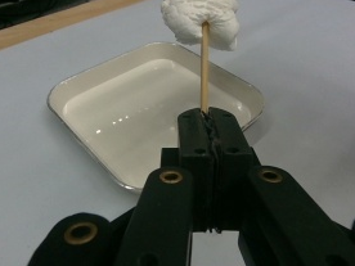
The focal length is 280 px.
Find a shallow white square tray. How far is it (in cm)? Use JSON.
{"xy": [98, 95], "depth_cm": 27.2}
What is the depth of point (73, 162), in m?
0.218
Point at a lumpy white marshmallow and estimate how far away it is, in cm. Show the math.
Location: (201, 14)
Endpoints: (163, 16), (238, 20)
Span in the image = √((238 - 163)² + (20 - 16)²) = 75 px
Physical span ≈ 4.4 cm
Distance = focal length × physical span / span in the image = 280 × 4.4 / 75 = 16.4 cm
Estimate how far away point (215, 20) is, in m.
0.158
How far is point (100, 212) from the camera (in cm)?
18.9
